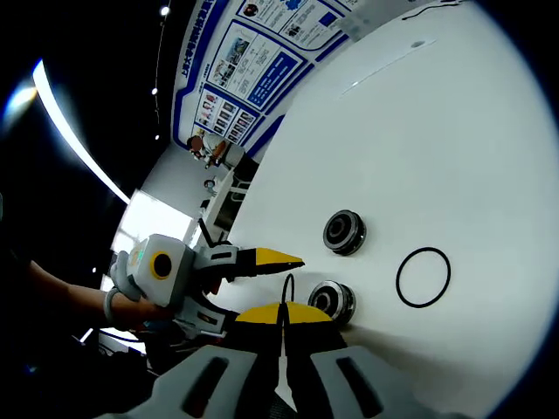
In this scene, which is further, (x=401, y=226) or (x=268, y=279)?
(x=268, y=279)

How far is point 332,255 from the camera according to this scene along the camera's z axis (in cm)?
18.8

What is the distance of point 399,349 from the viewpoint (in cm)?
8.3

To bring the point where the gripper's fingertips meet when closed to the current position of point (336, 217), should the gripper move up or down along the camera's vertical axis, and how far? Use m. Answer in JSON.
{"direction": "up", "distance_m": 0.060}

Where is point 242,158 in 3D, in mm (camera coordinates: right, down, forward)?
(-493, -703, 2137)

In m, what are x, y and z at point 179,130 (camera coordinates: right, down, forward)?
(-2.232, -1.852, 3.230)

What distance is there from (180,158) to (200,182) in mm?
790

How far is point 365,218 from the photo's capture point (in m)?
0.172

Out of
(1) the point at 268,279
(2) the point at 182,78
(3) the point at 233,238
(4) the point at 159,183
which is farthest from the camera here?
(4) the point at 159,183

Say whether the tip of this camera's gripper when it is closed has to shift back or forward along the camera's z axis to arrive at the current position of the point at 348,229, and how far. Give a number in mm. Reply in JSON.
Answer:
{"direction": "forward", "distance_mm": 36}

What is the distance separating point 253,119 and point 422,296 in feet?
9.959

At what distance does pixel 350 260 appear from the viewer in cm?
16.5

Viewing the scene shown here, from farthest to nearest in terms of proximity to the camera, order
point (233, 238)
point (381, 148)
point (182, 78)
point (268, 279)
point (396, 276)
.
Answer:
point (182, 78) → point (233, 238) → point (268, 279) → point (381, 148) → point (396, 276)

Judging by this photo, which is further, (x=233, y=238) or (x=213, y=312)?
(x=233, y=238)

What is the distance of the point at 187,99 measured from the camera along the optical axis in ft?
7.891

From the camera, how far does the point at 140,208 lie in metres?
3.111

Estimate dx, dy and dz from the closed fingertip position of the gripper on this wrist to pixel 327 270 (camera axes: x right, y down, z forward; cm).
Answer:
(4.2, -0.5, 5.9)

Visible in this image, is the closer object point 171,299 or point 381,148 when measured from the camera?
point 171,299

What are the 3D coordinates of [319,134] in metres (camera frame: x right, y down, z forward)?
(0.078, -0.176, 0.367)

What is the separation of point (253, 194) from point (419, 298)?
54.6cm

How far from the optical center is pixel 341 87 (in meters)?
0.401

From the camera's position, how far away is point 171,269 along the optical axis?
154 millimetres

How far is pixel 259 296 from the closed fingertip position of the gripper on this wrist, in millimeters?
162

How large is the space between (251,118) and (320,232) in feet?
9.542

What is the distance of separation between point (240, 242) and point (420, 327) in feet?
1.462

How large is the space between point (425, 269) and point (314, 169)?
9.88 inches

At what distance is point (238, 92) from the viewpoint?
2.164 metres
